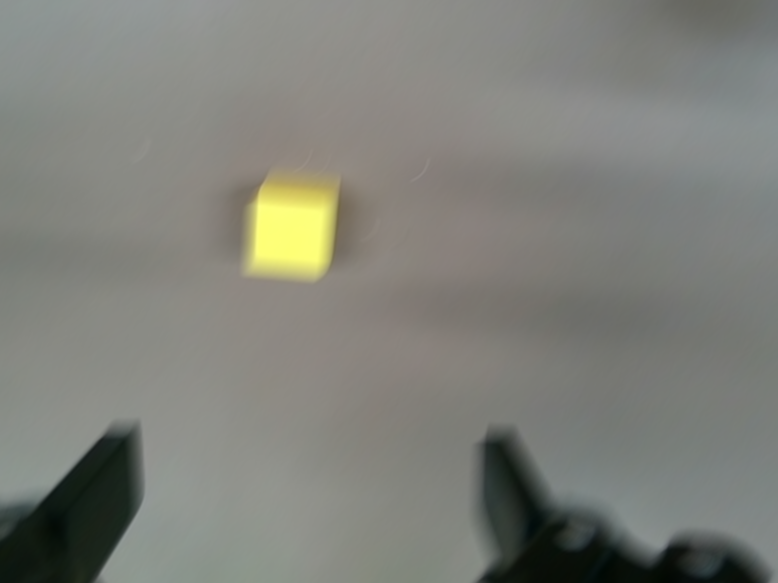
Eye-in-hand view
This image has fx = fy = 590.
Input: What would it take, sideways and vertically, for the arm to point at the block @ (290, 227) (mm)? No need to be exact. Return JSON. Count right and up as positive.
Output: {"right_mm": -26, "up_mm": 42}
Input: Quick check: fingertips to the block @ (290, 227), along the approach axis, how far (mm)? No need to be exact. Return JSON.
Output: {"result_mm": 209}
